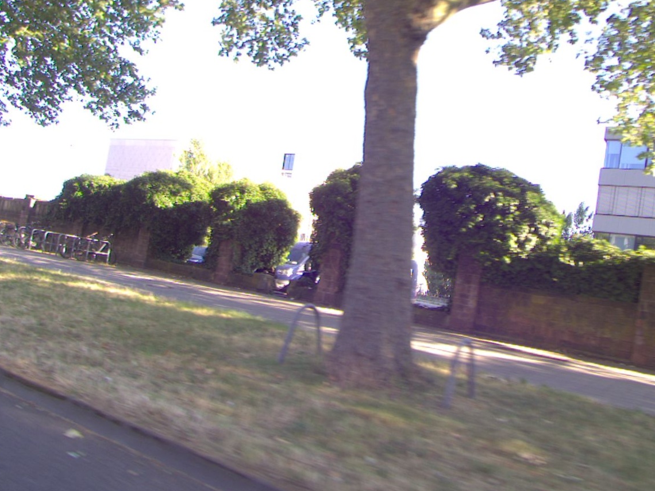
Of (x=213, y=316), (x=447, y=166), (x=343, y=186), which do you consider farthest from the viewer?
(x=343, y=186)

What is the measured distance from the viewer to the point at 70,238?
1064 inches

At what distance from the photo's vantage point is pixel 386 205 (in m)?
6.56

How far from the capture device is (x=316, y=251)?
61.8ft

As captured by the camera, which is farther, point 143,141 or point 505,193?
point 143,141

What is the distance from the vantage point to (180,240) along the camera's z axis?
23699mm

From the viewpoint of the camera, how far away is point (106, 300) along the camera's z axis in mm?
11168

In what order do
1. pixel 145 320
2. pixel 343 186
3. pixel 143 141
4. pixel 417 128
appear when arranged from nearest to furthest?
pixel 417 128
pixel 145 320
pixel 343 186
pixel 143 141

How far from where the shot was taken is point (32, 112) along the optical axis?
2038cm

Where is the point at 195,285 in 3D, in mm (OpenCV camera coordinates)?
(-4260, 1260, 18916)

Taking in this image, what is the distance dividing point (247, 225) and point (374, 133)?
14.6m

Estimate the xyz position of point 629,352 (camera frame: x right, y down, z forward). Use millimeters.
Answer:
(7154, 2437, 12756)

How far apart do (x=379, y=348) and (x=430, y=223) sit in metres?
10.3

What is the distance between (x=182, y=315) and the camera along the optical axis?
1055cm

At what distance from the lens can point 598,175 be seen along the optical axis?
45.4m

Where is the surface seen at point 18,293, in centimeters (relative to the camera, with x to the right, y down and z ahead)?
(-533, 81, 1042)

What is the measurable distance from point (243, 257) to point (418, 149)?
49.4 ft

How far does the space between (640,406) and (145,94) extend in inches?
675

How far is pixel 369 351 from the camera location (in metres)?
6.32

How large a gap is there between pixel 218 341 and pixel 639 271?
1006 cm

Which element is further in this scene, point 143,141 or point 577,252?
point 143,141

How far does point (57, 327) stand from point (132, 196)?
16750 millimetres

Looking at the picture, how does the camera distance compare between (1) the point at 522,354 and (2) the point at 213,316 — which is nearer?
(2) the point at 213,316
